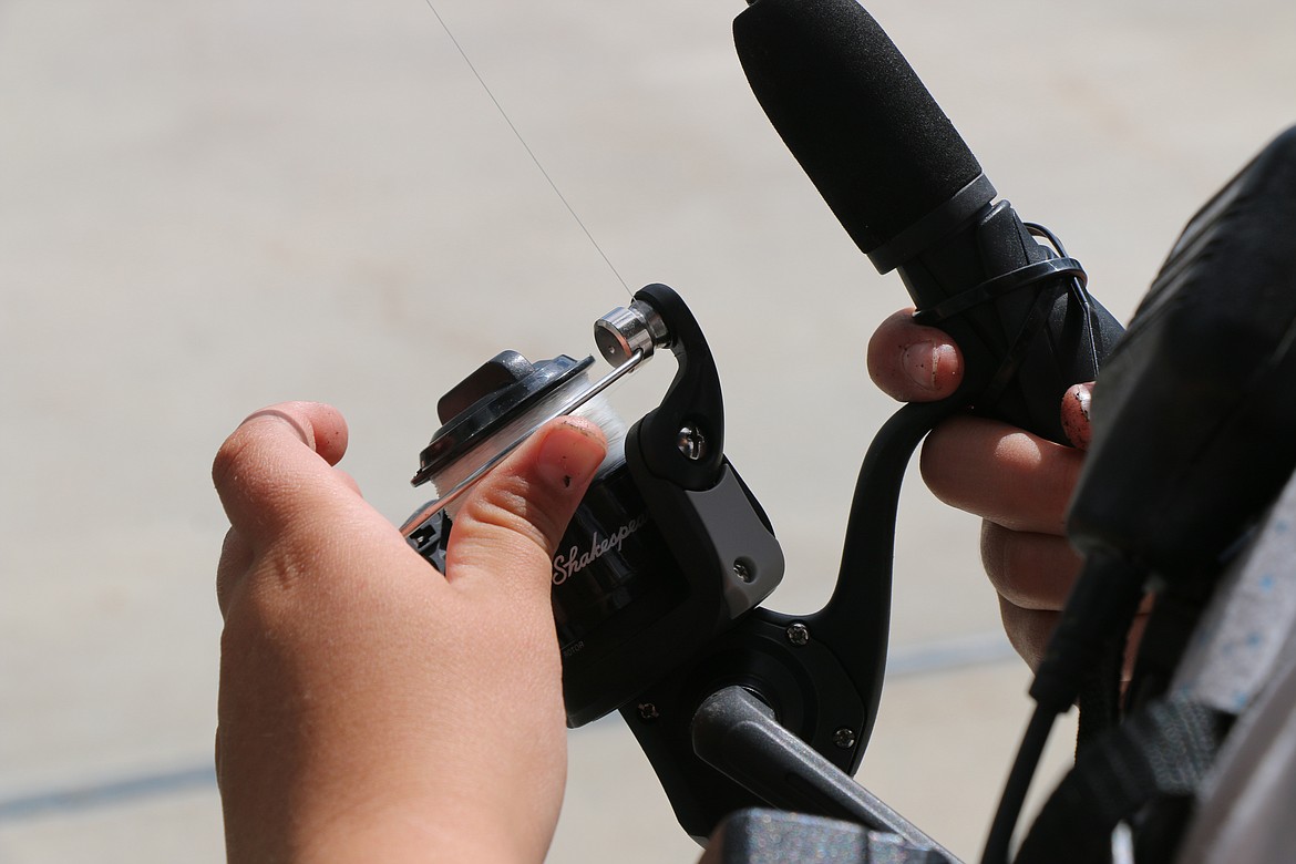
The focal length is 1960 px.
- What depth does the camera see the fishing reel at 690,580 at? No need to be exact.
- 36cm, roughly.
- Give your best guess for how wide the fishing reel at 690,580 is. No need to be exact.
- It's about 8cm across.
